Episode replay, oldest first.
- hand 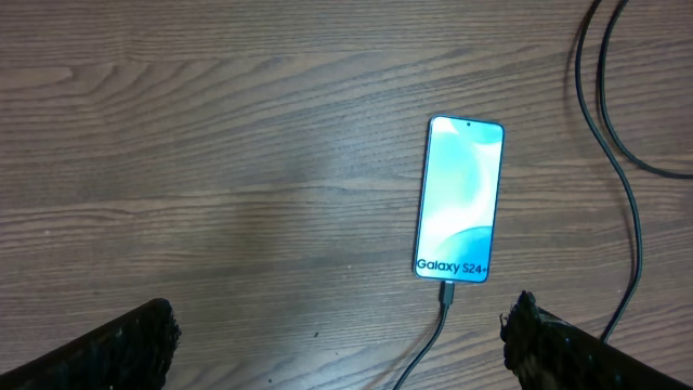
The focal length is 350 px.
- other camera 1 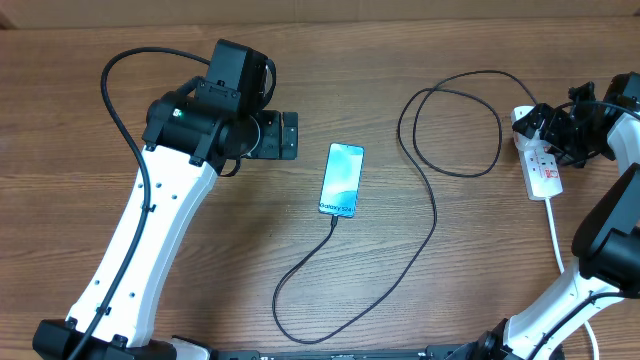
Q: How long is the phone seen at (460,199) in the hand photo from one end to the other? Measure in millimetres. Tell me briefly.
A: Best guess, 156 mm.
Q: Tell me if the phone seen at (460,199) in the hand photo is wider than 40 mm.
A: yes
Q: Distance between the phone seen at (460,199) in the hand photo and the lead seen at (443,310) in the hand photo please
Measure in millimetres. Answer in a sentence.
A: My estimate is 109 mm.
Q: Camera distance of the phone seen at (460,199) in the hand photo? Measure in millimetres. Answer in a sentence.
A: It's roughly 341 mm from the lens.
